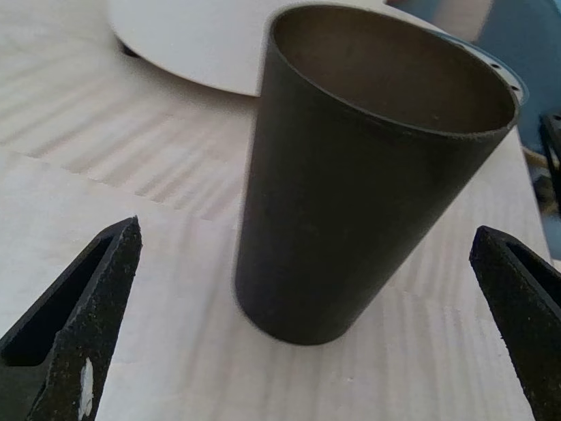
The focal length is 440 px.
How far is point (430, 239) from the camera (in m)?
0.276
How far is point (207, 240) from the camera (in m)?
0.242
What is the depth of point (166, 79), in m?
0.357
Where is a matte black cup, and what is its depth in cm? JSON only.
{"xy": [328, 230], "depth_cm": 15.0}
